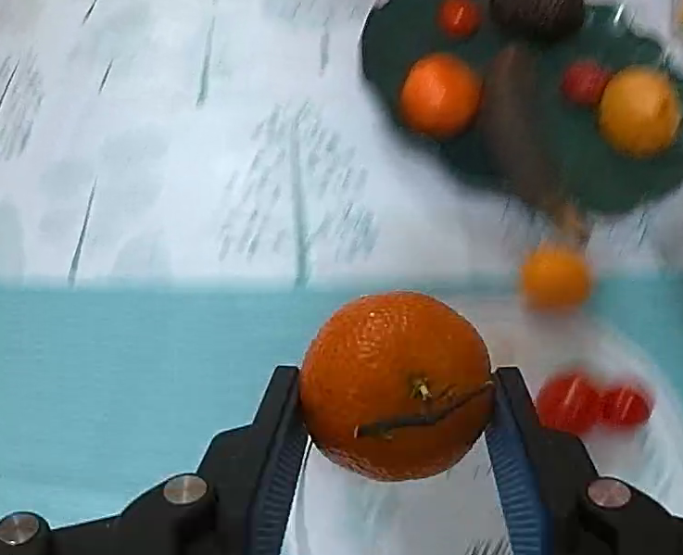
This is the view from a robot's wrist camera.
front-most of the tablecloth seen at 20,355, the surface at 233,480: The surface at 233,480
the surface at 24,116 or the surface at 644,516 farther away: The surface at 24,116
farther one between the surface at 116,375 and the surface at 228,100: The surface at 228,100
